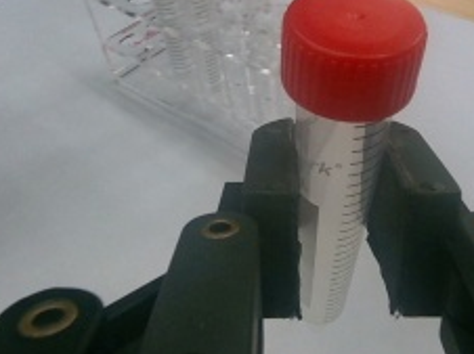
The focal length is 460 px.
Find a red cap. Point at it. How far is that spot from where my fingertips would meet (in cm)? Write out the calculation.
Where the fingertips would meet: pixel (335, 189), depth ≈ 11.2 cm
Red cap: pixel (353, 36), depth ≈ 6.0 cm
Ahead = object depth - fingertip depth = 6.0 - 11.2 = -5.2 cm
Right of the fingertips ≈ -0.2 cm
Down from the fingertips ≈ -2.3 cm
Distance = √(ahead² + right² + down²) = √((-5.2)² + (-0.2)² + (-2.3)²) = 5.7 cm
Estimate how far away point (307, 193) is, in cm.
8.7
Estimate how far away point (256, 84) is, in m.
0.241
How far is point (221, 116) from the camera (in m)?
0.286
